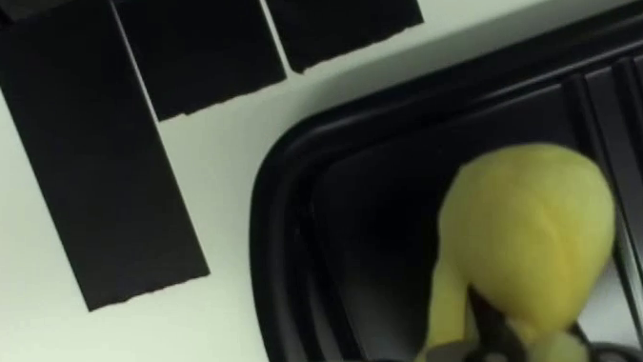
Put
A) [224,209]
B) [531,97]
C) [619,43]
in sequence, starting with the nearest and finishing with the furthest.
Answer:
1. [619,43]
2. [531,97]
3. [224,209]

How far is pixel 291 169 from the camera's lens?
0.230 m

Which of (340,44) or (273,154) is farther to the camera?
(340,44)

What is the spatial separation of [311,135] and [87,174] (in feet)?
0.305

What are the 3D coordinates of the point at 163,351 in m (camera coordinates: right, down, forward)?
(-0.061, 0.066, 0.271)

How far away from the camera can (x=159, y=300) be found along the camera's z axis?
27.0cm

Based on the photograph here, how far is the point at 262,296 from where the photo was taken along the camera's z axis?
23.5 cm

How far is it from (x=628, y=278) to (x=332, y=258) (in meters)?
0.107

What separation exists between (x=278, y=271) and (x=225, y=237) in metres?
0.039

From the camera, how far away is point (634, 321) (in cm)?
24.3

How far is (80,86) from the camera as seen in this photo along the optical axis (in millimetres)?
266

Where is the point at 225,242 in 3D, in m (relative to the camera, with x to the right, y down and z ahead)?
(-0.036, 0.023, 0.264)

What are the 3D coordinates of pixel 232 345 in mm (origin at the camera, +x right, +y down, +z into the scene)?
(-34, 63, 268)

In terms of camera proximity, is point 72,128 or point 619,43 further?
point 72,128

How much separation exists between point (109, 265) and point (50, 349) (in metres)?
0.042

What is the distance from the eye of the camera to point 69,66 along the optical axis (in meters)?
0.266

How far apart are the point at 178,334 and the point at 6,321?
68 millimetres

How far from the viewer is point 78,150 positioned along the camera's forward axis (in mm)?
268

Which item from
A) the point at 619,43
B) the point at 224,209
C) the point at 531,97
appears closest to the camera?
the point at 619,43

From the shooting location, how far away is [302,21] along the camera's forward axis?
253mm

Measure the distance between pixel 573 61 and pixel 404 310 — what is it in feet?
0.346

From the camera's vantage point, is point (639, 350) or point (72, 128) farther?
point (72, 128)

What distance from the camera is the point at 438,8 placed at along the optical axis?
0.247 m
